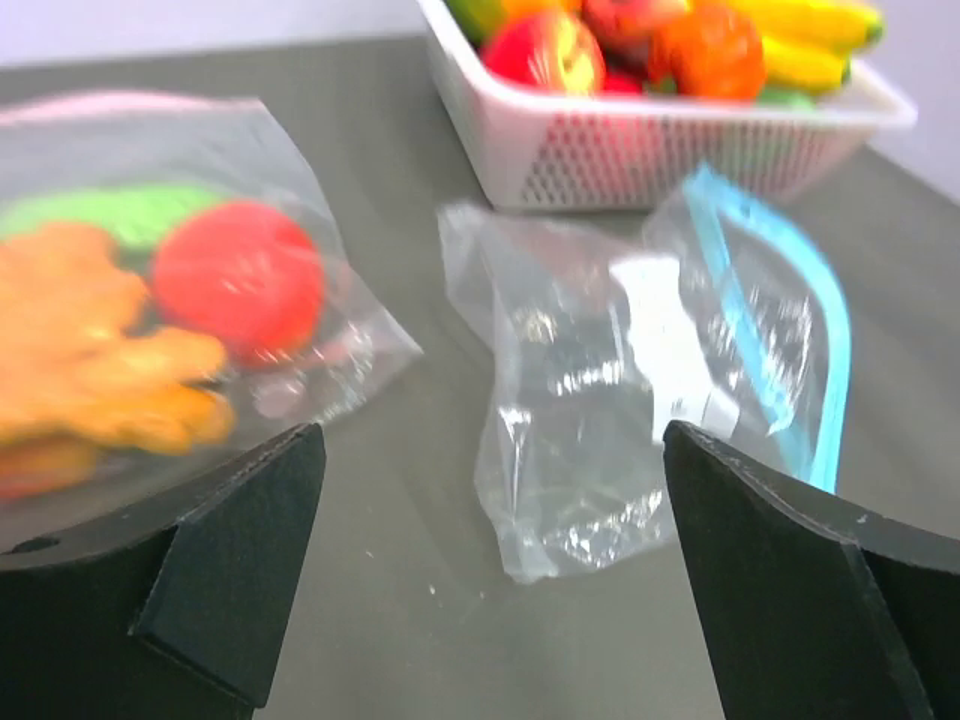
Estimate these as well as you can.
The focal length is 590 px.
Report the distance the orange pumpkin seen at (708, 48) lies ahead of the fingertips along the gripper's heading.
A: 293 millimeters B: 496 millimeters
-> A
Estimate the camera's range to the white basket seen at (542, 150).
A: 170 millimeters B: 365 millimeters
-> B
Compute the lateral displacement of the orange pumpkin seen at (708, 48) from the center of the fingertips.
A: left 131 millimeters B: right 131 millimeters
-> B
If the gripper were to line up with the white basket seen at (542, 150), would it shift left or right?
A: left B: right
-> B
